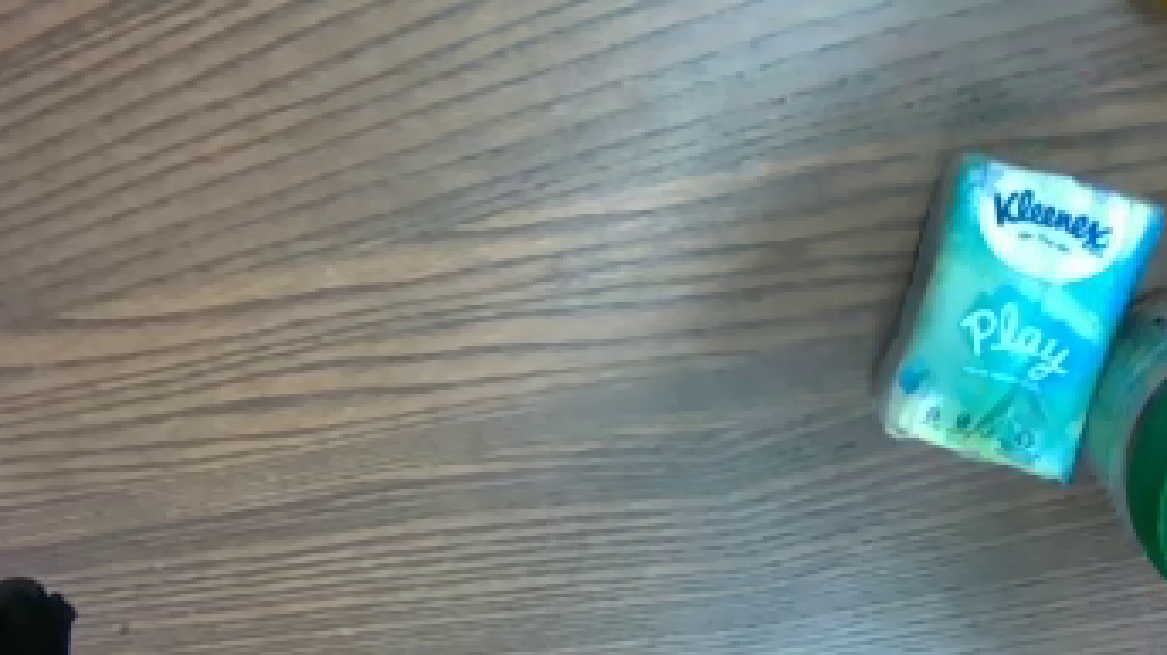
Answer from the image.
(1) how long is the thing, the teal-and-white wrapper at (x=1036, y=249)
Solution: 2.8 inches.
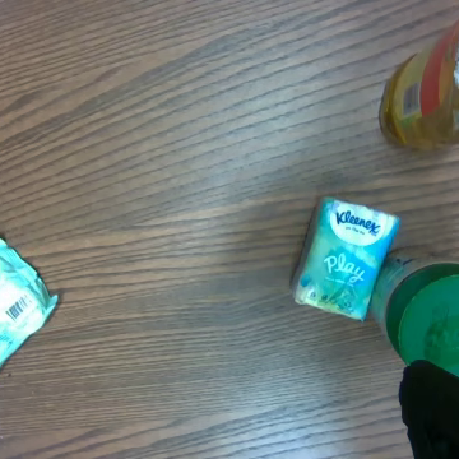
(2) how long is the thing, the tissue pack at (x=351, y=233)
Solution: 2.9 inches.
